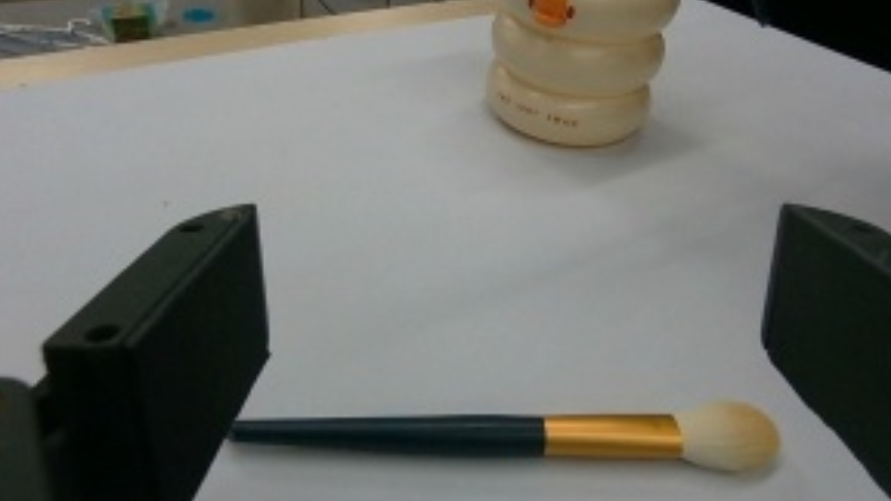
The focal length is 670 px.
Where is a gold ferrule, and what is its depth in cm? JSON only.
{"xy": [620, 434], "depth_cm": 22.1}
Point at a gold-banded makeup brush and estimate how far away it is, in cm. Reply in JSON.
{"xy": [722, 434], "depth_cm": 21.9}
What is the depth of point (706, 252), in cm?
32.8
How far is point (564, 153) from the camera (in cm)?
39.6
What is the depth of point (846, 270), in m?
0.088
